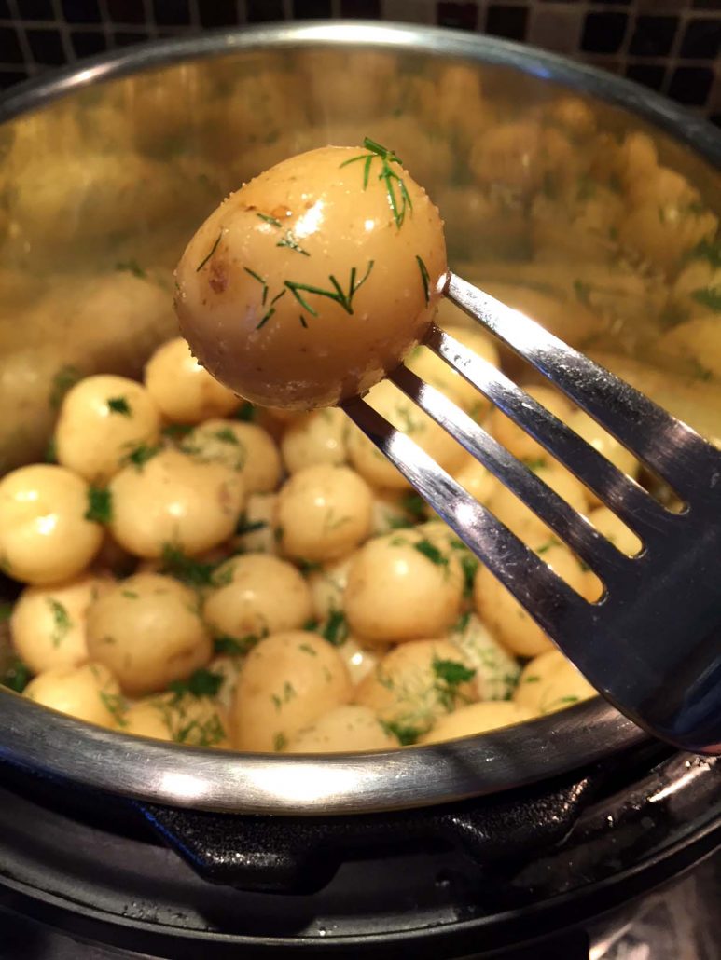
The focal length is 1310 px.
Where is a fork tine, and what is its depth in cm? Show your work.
Position in the image: (590, 387)
Edges: (448, 280), (698, 475)
Size in pixels = √((698 − 448)² + (475 − 280)²) = 317 px
Real size ≈ 4.2 cm
Distance from the camera = focal length × real size ÷ size in pixels = 1310 × 4.2 ÷ 317 = 17.4 cm
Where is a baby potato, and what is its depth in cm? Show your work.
Position in the image: (313, 279)
Edges: (208, 369), (419, 186)
Size in pixels = √((419 − 208)² + (369 − 186)²) = 279 px
Real size ≈ 3.8 cm
Distance from the camera = focal length × real size ÷ size in pixels = 1310 × 3.8 ÷ 279 = 17.8 cm
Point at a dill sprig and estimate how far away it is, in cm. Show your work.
Position in the image: (386, 177)
Edges: (364, 138), (405, 218)
Size in pixels = √((405 − 364)² + (218 − 138)²) = 90 px
Real size ≈ 1.2 cm
Distance from the camera = focal length × real size ÷ size in pixels = 1310 × 1.2 ÷ 90 = 17.5 cm
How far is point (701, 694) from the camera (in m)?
0.152
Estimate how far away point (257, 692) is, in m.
0.234
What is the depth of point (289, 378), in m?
0.179
